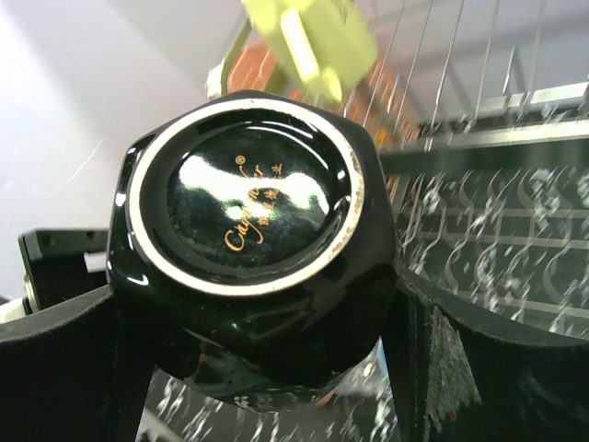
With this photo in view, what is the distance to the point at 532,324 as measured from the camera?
1.464 feet

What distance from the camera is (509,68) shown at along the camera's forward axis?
54.7 centimetres

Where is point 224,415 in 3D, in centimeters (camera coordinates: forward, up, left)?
(64.8, -34.5, 12.8)

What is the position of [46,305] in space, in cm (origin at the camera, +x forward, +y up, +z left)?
(26.9, -6.1, 18.7)

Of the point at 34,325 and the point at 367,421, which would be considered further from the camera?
the point at 367,421

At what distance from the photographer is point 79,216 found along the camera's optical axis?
756 mm

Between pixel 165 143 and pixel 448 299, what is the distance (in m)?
0.085

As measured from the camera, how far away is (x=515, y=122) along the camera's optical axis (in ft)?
1.937

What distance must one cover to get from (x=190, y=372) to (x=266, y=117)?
7.3 centimetres

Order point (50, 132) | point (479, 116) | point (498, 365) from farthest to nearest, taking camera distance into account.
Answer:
point (50, 132)
point (479, 116)
point (498, 365)

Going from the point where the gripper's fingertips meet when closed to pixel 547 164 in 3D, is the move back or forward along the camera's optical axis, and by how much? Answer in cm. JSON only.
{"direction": "forward", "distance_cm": 3.1}

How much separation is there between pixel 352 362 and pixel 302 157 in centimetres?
5.8

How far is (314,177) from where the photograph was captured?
93 millimetres

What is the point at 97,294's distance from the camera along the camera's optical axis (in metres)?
0.098

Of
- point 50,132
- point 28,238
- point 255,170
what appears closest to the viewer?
point 255,170

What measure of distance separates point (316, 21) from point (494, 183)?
422 mm

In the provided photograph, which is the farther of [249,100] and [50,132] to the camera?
[50,132]

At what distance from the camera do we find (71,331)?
0.248 feet

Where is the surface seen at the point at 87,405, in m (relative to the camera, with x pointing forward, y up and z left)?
(0.081, -0.041, 0.047)

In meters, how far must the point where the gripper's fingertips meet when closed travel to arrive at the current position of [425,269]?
0.466

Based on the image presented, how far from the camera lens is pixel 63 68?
71.3 cm

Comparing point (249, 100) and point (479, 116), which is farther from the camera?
point (479, 116)

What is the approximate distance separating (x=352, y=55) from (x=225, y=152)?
0.249 meters

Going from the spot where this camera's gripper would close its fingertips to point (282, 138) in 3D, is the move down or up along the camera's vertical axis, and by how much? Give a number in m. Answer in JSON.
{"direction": "up", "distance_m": 0.040}

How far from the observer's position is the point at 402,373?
4.47 inches

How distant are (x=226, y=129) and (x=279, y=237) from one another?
3.4 centimetres

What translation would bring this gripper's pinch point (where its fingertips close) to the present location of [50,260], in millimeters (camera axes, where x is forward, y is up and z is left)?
(128, -11, 181)
